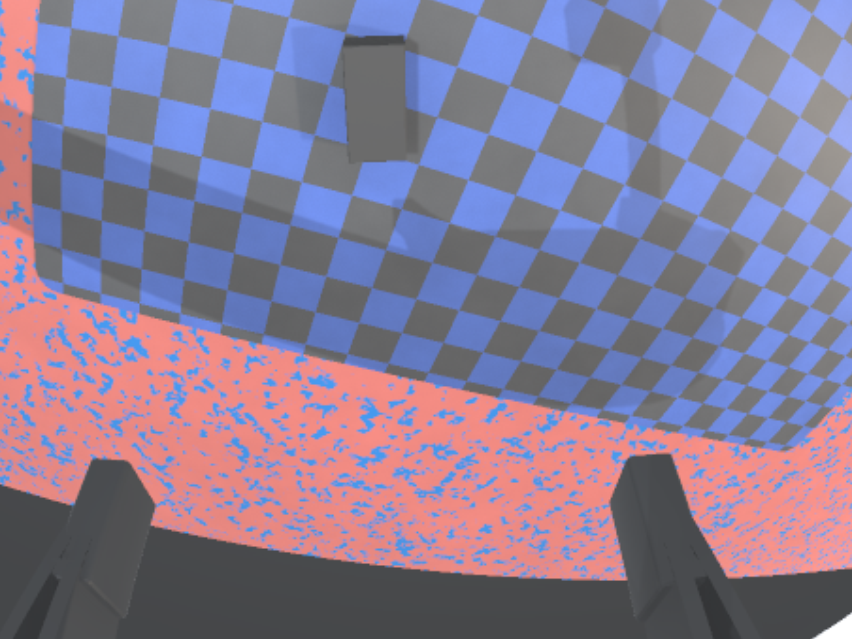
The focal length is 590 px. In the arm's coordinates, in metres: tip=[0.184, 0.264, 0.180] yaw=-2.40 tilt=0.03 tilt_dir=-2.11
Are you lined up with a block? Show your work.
Block: pixel (376, 98)
Going straight down, the gripper lands at: (383, 134)
Gap right in the image ≈ -0.002 m
Gap up in the image ≈ 0.017 m
Image right, in the arm's axes = (cos(yaw), sin(yaw)) = (cos(-2.40), sin(-2.40)) = (-0.737, -0.675)
Image up, in the arm's axes = (-sin(yaw), cos(yaw)) = (0.675, -0.737)
Move = gap right × image right + gap up × image up = -0.002 × (-0.737, -0.675) + 0.017 × (0.675, -0.737) = (0.013, -0.011) m
Target = tip + move = (0.184, 0.264) + (0.013, -0.011) = (0.197, 0.253) m
Length of the move = √(0.013² + (-0.011)²) = 0.017 m
Lined up (within 0.02 m)? 0.017 < 0.02, so yes
